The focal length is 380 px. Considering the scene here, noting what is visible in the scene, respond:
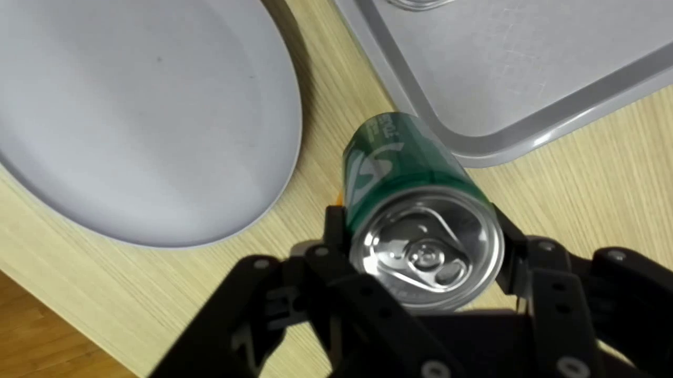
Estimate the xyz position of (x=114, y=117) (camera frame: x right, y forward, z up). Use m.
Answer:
(-0.180, 0.306, 0.054)

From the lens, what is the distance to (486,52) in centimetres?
26.9

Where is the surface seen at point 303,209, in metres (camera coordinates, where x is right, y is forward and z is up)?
(-0.033, 0.343, -0.022)

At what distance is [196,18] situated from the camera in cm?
26.8

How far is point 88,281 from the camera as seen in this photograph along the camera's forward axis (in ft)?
1.31

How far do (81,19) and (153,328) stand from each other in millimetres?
323

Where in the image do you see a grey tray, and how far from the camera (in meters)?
[483, 149], 0.293 meters

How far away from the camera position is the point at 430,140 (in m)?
0.17

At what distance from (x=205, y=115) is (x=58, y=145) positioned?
131 mm

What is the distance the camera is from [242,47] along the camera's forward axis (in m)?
0.28

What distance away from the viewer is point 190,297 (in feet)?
1.33

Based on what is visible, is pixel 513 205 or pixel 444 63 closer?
pixel 444 63

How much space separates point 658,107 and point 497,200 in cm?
13.0

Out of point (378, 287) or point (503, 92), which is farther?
point (503, 92)

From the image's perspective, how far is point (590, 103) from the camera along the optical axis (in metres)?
0.27

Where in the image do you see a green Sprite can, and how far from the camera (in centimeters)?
(405, 158), 15.3 centimeters

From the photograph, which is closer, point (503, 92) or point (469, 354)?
point (469, 354)

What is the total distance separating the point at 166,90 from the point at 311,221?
0.525ft

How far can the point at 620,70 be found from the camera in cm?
26.8
